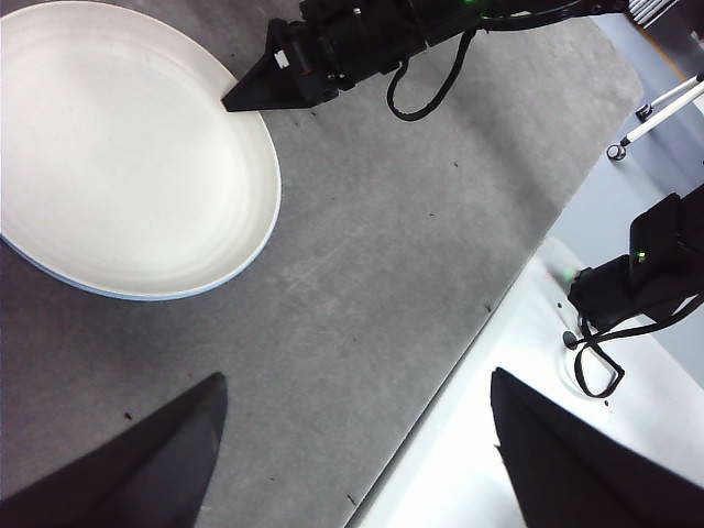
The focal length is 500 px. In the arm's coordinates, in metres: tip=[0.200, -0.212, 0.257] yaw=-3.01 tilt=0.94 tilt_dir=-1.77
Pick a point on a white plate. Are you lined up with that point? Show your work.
White plate: at (122, 154)
Where the gripper would land, going straight down: (206, 483)
Error right in the image: about -0.089 m
Error up in the image: about 0.186 m
Image right, in the arm's axes = (cos(yaw), sin(yaw)) = (cos(-3.01), sin(-3.01)) = (-0.991, -0.131)
Image up, in the arm's axes = (-sin(yaw), cos(yaw)) = (0.131, -0.991)
Move = error right * image right + error up * image up = -0.089 * (-0.991, -0.131) + 0.186 * (0.131, -0.991) = (0.113, -0.173) m
Target = tip + move = (0.200, -0.212) + (0.113, -0.173) = (0.313, -0.385) m
Distance to move = sqrt(0.113^2 + (-0.173)^2) = 0.207 m
Lined up (within 0.02 m)? 0.207 >= 0.02, so no
